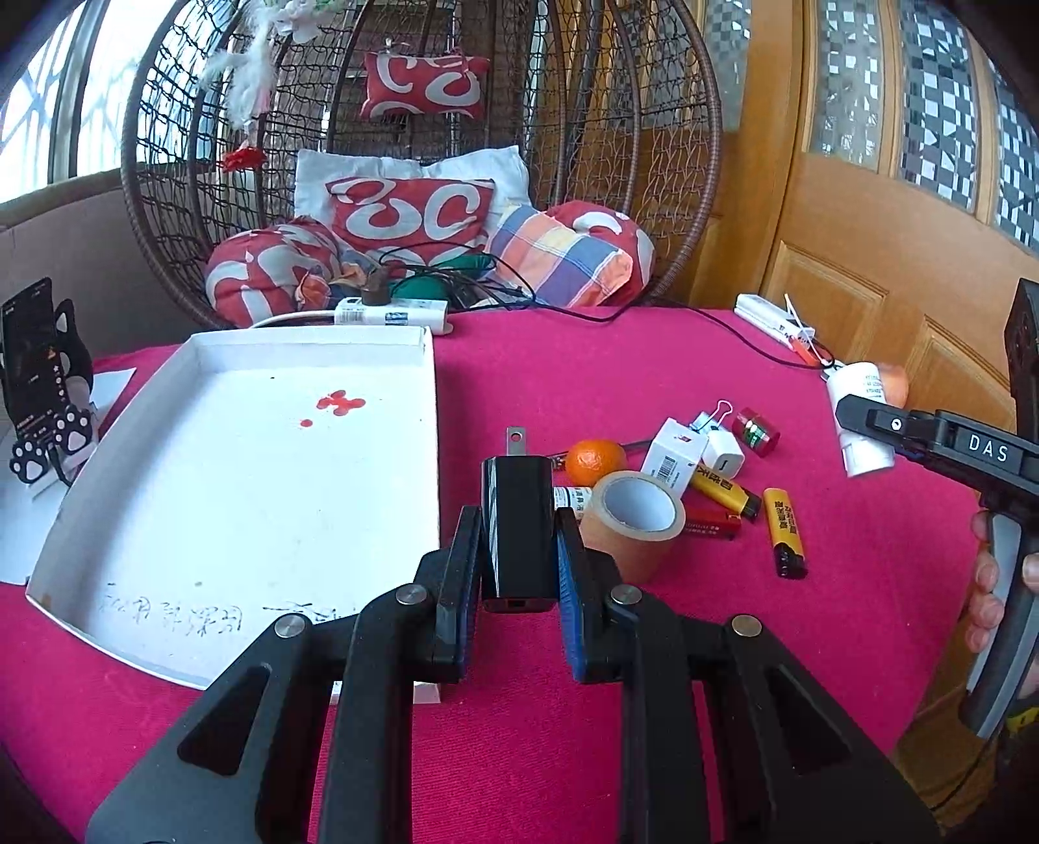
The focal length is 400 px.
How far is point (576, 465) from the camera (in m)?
0.247
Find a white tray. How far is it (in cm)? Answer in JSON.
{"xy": [211, 517], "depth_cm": 19.5}
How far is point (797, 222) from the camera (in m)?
0.529
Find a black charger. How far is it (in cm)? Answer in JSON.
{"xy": [521, 578], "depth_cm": 9.7}
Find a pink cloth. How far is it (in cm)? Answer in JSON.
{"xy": [517, 757], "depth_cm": 12.6}
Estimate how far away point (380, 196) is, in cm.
72.2
